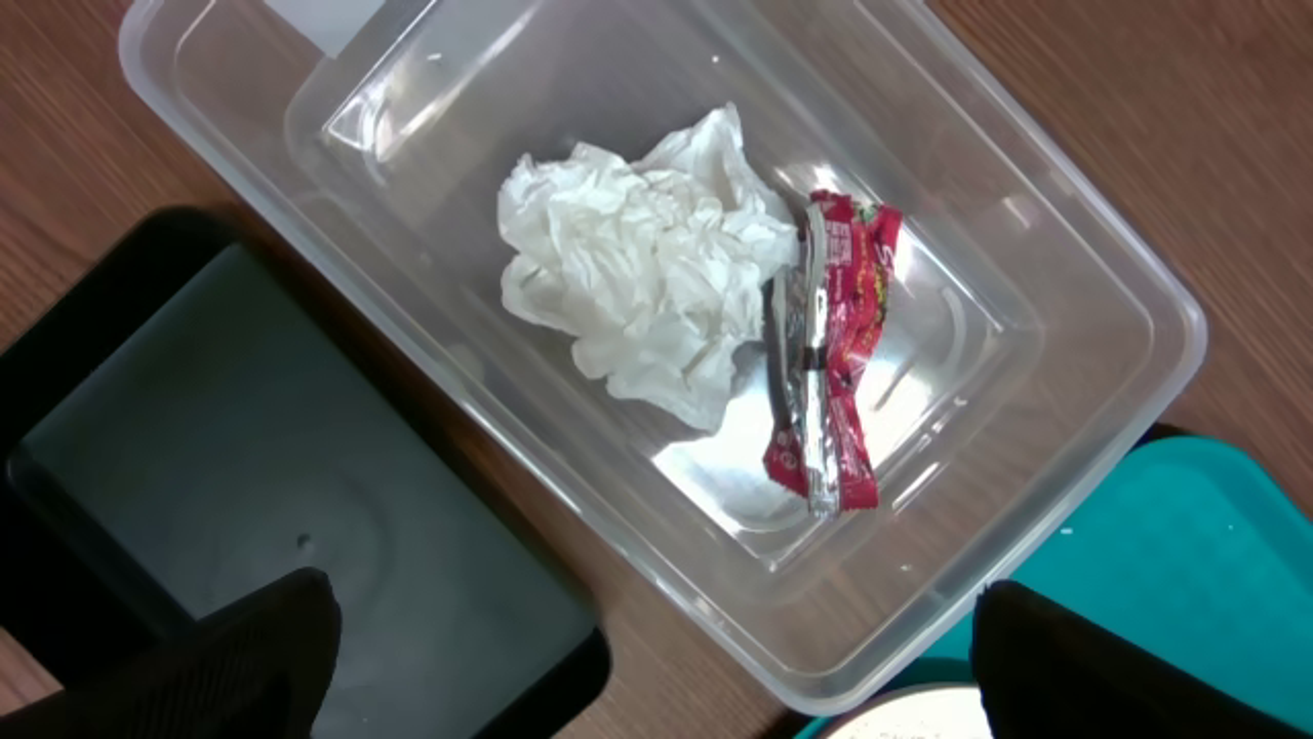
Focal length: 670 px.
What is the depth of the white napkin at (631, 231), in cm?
26.8
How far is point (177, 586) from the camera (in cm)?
31.7
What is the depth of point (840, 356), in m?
0.282
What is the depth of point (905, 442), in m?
0.317
